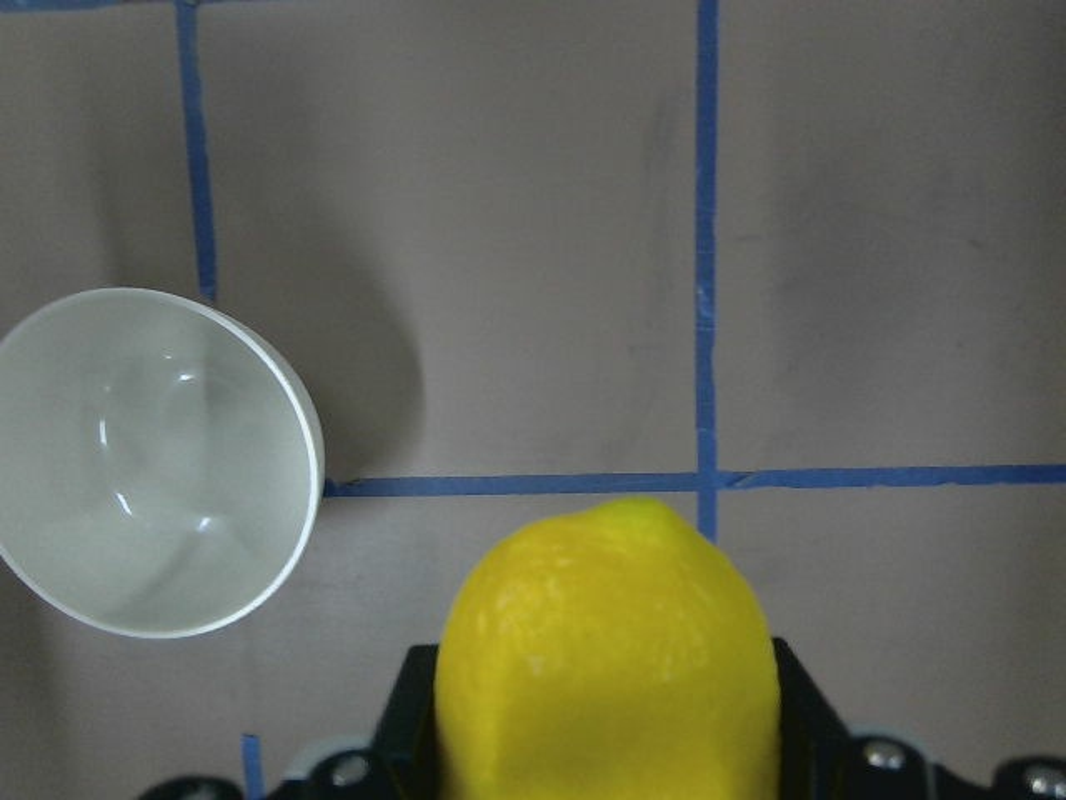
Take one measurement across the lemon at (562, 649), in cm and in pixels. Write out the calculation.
Actual span ~ 6.3 cm
Endpoints: (440, 649), (772, 649)
Span in the image = 772 - 440 = 332 px
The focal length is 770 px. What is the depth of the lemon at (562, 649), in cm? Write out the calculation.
Distance = focal length * actual span / span in the image = 770 * 6.3 / 332 = 14.6 cm
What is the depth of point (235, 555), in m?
0.404
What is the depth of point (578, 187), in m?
0.370
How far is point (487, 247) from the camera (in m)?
0.376
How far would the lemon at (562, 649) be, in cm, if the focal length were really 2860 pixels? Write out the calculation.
Distance = focal length * actual span / span in the image = 2860 * 6.3 / 332 = 54.3 cm
